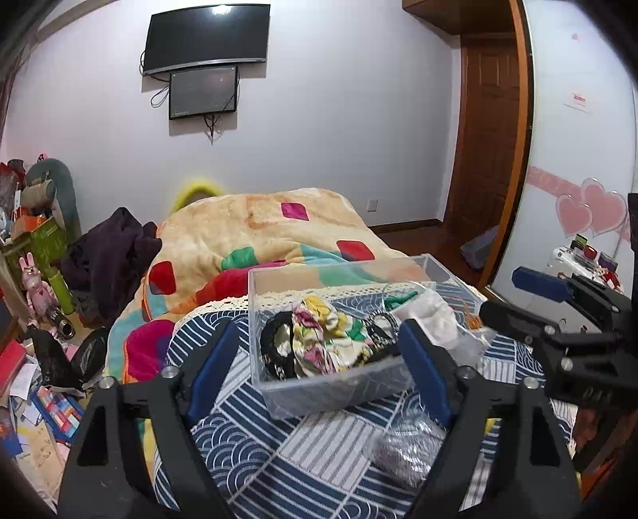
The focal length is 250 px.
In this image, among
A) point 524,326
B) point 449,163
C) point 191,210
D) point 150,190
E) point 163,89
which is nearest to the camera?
point 524,326

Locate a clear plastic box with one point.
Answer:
(319, 393)

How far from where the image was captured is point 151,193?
3.974 feet

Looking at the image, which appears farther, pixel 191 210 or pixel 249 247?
pixel 191 210

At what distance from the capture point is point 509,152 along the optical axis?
53.24 inches

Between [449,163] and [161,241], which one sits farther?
[449,163]

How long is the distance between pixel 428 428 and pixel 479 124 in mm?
2266

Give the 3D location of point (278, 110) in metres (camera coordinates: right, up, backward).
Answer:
(-0.253, 0.903, -1.294)

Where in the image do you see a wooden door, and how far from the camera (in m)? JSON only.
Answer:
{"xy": [487, 131], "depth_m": 1.488}

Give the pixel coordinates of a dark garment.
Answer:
(108,255)

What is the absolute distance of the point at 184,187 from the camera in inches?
50.97

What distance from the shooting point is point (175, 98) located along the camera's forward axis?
95.2 cm

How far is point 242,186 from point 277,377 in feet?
4.76

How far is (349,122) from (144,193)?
4.676 ft

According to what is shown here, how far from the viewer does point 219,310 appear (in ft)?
1.07

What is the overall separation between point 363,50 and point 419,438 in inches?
76.80

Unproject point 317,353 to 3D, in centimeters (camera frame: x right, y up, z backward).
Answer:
(-0.2, -7.3, -17.9)

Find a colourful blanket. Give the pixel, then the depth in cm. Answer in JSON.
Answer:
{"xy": [255, 239], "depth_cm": 63.8}

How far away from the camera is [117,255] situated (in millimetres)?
484

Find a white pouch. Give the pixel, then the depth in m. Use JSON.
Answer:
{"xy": [431, 315], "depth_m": 0.222}

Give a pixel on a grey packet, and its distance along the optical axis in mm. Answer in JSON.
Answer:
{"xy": [403, 451], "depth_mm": 146}

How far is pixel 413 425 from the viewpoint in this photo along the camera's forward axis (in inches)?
6.72

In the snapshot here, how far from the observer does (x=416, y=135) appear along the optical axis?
1.75 meters
